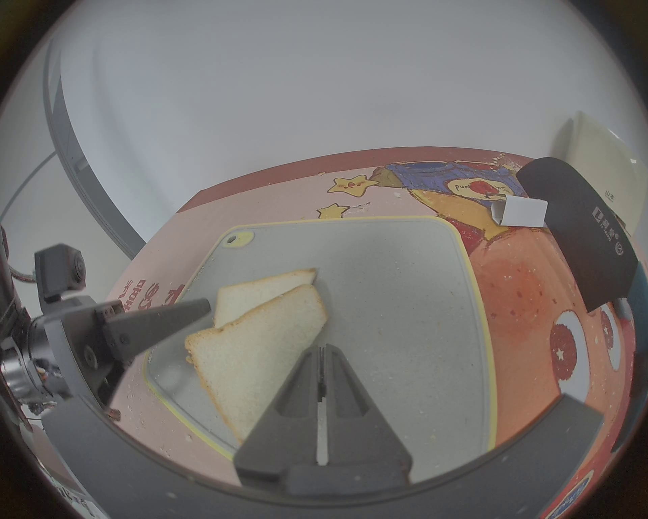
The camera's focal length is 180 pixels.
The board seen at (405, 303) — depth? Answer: about 9.6 cm
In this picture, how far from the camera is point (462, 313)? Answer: about 8.1 cm
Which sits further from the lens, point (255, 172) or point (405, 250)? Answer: point (255, 172)
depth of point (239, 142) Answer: about 33.9 cm
